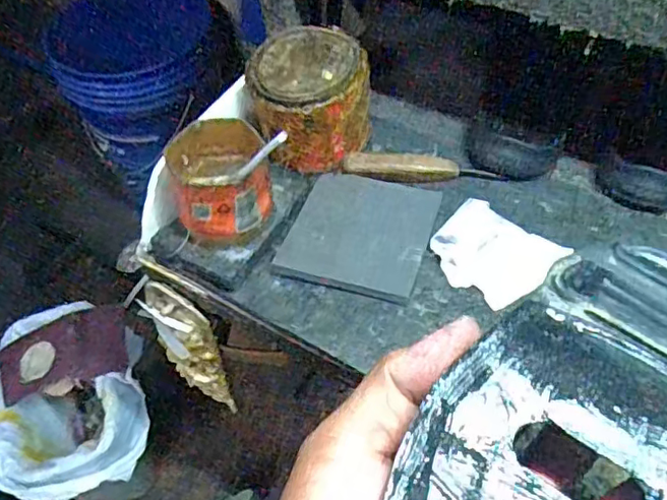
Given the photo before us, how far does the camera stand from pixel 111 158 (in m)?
1.180

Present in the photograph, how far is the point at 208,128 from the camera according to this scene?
508 mm

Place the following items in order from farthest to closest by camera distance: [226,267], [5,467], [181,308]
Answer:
1. [5,467]
2. [181,308]
3. [226,267]

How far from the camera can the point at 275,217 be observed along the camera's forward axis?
532 mm

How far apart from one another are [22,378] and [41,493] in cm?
15.9

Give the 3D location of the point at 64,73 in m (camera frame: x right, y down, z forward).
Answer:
(-0.513, -0.336, 1.154)

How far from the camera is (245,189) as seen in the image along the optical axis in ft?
1.536

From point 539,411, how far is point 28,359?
84.8 cm

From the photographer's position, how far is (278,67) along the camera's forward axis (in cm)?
52.7

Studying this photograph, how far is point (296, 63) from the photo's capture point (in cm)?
52.9

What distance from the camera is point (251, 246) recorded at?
51.5 centimetres

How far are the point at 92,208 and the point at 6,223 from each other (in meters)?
0.162

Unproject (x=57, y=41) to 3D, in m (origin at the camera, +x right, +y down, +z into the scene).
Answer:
(-0.528, -0.400, 1.157)

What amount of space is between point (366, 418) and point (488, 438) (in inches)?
1.45

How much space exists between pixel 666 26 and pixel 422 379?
1.112 feet

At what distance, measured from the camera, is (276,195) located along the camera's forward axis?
0.547m

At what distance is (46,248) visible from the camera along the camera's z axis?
3.936 feet

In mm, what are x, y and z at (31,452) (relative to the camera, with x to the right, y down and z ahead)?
(-419, 281, 837)

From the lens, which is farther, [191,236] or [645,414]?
[191,236]

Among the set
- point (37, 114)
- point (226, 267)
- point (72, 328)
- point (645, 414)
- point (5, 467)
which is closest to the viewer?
point (645, 414)

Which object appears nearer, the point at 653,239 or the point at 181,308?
the point at 653,239

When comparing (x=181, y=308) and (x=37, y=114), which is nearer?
(x=181, y=308)
